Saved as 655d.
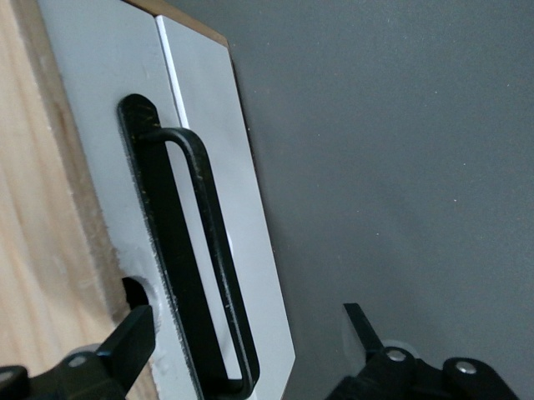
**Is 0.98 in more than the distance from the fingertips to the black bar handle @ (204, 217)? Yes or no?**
no

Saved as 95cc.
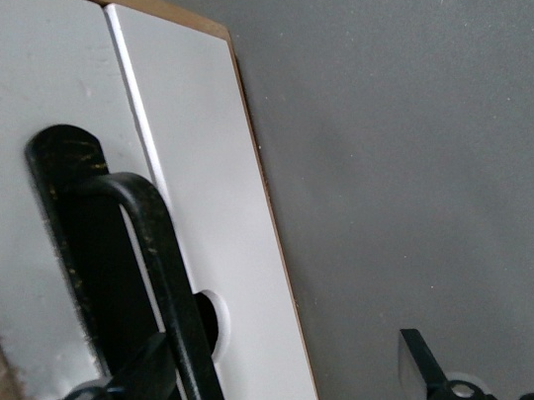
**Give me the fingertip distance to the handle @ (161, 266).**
2.7 in

